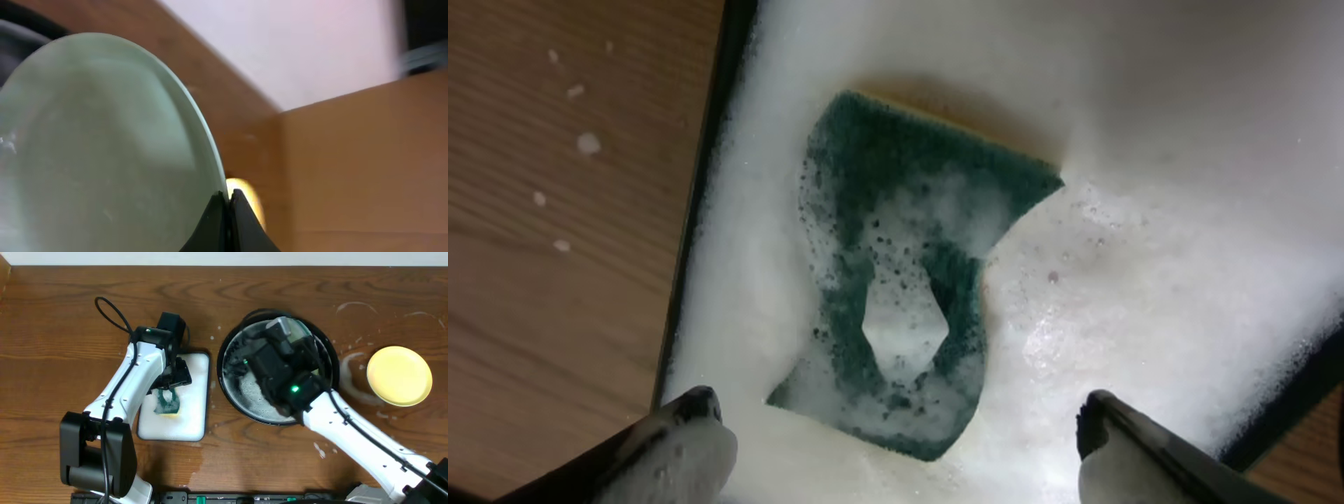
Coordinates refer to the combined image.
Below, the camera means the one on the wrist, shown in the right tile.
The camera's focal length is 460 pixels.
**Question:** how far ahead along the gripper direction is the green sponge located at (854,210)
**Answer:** Around 56 mm

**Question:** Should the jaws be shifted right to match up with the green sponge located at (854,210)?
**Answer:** No

